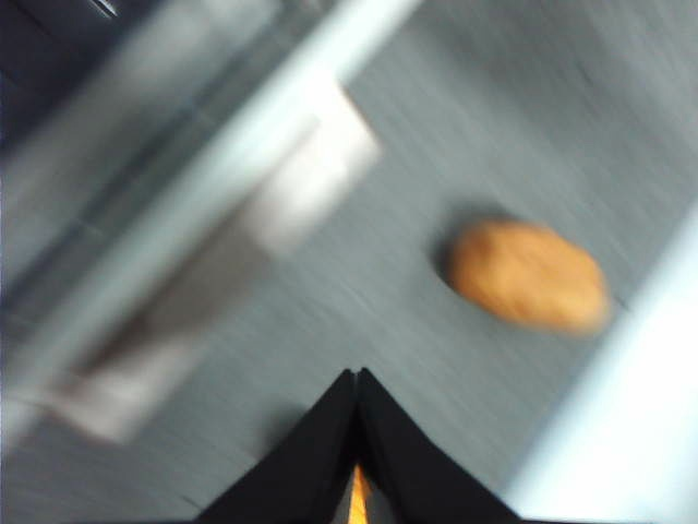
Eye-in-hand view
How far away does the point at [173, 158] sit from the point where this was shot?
Its depth is about 30.3 cm.
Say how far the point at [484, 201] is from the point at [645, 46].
The distance is about 17.7 cm.
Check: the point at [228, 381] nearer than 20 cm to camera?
No
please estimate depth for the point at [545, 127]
35.3 cm or so.
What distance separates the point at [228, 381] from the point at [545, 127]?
That's roughly 27.6 cm.
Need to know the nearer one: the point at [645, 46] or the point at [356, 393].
Pretty sure it's the point at [356, 393].
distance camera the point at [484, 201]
34.1 cm.
